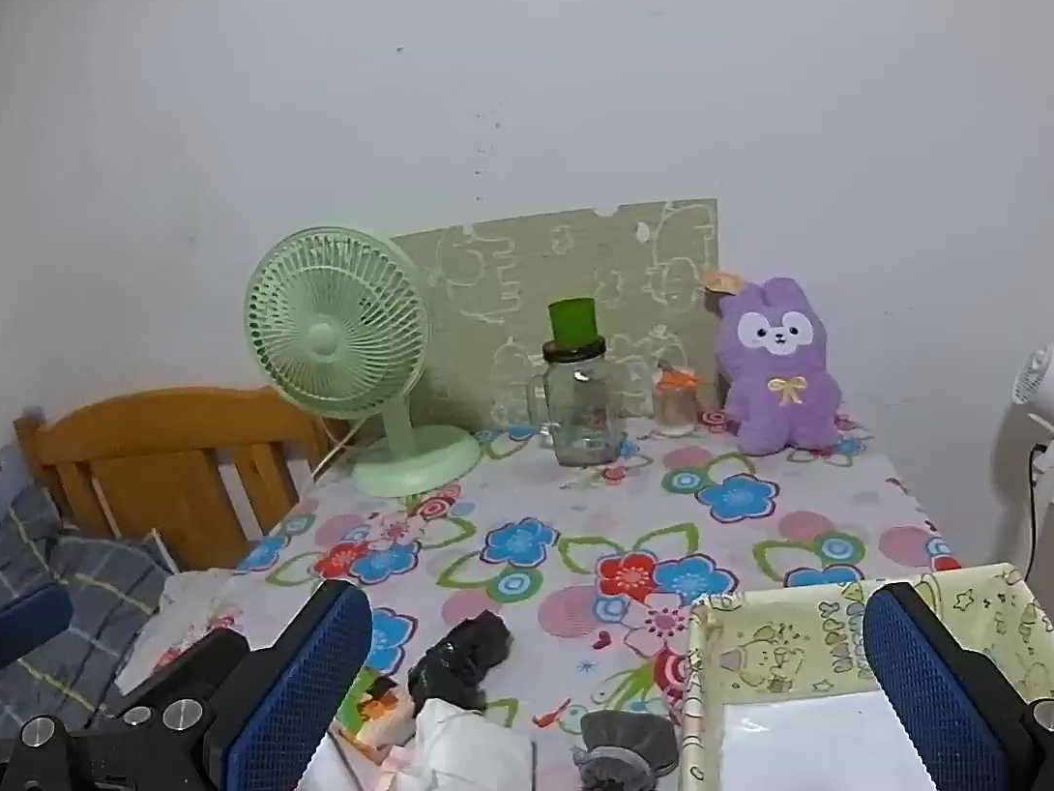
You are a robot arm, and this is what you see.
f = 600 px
Sliding the yellow patterned fabric bin seen at x=784, y=642 over to the purple plush seen at x=784, y=397 would move it in the image in this vertical direction: up.
In terms of distance from the viewer, the purple plush seen at x=784, y=397 is, compared with the yellow patterned fabric bin seen at x=784, y=642, farther.
